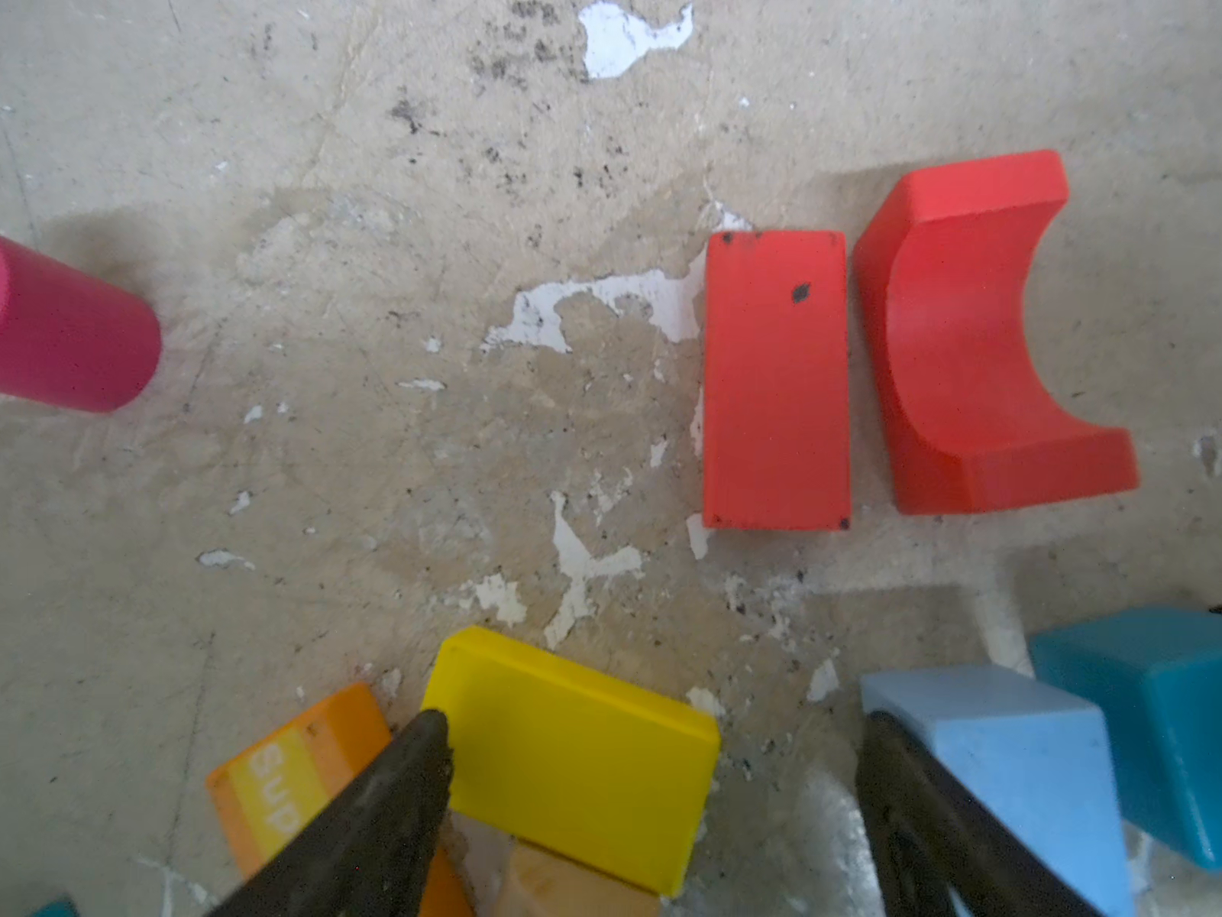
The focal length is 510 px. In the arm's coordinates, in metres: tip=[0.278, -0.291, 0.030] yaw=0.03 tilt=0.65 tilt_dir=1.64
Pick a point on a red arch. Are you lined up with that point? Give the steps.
Red arch: at (971, 341)
Spot straight below the gripper: (649, 740)
Offset right in the image ≈ 0.069 m
Offset up in the image ≈ 0.075 m
Image right, in the arm's axes = (cos(yaw), sin(yaw)) = (cos(0.03), sin(0.03)) = (1.000, 0.030)
Image up, in the arm's axes = (-sin(yaw), cos(yaw)) = (-0.030, 1.000)
Move = offset right · image right + offset up · image up = 0.069 · (1.000, 0.030) + 0.075 · (-0.030, 1.000) = (0.067, 0.077) m
New position = tip + move = (0.278, -0.291) + (0.067, 0.077) = (0.345, -0.214) m
Distance to move = √(0.067² + 0.077²) = 0.102 m
Lined up (within 0.02 m)? 0.102 ≥ 0.02, so no
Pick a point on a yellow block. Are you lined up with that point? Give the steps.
Yellow block: at (573, 754)
Spot straight below the gripper: (649, 740)
Offset right in the image ≈ -0.015 m
Offset up in the image ≈ -0.003 m
Image right, in the arm's axes = (cos(yaw), sin(yaw)) = (cos(0.03), sin(0.03)) = (1.000, 0.030)
Image up, in the arm's axes = (-sin(yaw), cos(yaw)) = (-0.030, 1.000)
Move = offset right · image right + offset up · image up = -0.015 · (1.000, 0.030) + (-0.003) · (-0.030, 1.000) = (-0.015, -0.003) m
New position = tip + move = (0.278, -0.291) + (-0.015, -0.003) = (0.263, -0.294) m
Distance to move = √((-0.015)² + (-0.003)²) = 0.015 m
Lined up (within 0.02 m)? 0.015 < 0.02, so yes
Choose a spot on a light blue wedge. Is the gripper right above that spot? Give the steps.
Light blue wedge: at (1019, 754)
Spot straight below the gripper: (649, 740)
Offset right in the image ≈ 0.059 m
Offset up in the image ≈ 0.003 m
Image right, in the arm's axes = (cos(yaw), sin(yaw)) = (cos(0.03), sin(0.03)) = (1.000, 0.030)
Image up, in the arm's axes = (-sin(yaw), cos(yaw)) = (-0.030, 1.000)
Move = offset right · image right + offset up · image up = 0.059 · (1.000, 0.030) + 0.003 · (-0.030, 1.000) = (0.059, 0.005) m
New position = tip + move = (0.278, -0.291) + (0.059, 0.005) = (0.337, -0.286) m
Distance to move = √(0.059² + 0.005²) = 0.059 m
Lined up (within 0.02 m)? 0.059 ≥ 0.02, so no
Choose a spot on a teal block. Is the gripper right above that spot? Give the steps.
Teal block: at (1209, 732)
Spot straight below the gripper: (649, 740)
Offset right in the image ≈ 0.089 m
Offset up in the image ≈ 0.006 m
Image right, in the arm's axes = (cos(yaw), sin(yaw)) = (cos(0.03), sin(0.03)) = (1.000, 0.030)
Image up, in the arm's axes = (-sin(yaw), cos(yaw)) = (-0.030, 1.000)
Move = offset right · image right + offset up · image up = 0.089 · (1.000, 0.030) + 0.006 · (-0.030, 1.000) = (0.089, 0.009) m
New position = tip + move = (0.278, -0.291) + (0.089, 0.009) = (0.367, -0.282) m
Distance to move = √(0.089² + 0.009²) = 0.089 m
Lined up (within 0.02 m)? 0.089 ≥ 0.02, so no
